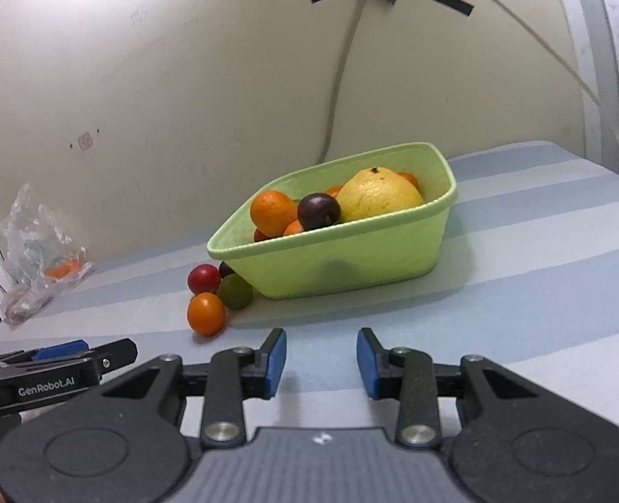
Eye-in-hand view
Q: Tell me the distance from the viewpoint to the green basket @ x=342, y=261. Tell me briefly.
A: Relative to the camera, the green basket @ x=342, y=261 sits at a depth of 19.8 cm.
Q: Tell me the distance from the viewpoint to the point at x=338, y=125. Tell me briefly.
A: Relative to the camera, the point at x=338, y=125 sits at a depth of 41.5 cm.
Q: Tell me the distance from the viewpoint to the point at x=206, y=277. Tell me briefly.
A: Relative to the camera, the point at x=206, y=277 sits at a depth of 26.8 cm.
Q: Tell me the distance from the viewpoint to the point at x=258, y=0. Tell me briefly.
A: Relative to the camera, the point at x=258, y=0 sits at a depth of 33.4 cm.
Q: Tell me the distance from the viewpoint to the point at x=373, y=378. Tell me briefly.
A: Relative to the camera, the point at x=373, y=378 sits at a depth of 8.9 cm.
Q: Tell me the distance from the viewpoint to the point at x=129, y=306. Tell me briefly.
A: Relative to the camera, the point at x=129, y=306 sits at a depth of 32.5 cm.
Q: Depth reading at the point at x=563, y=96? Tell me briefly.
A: The point at x=563, y=96 is at a depth of 33.4 cm.
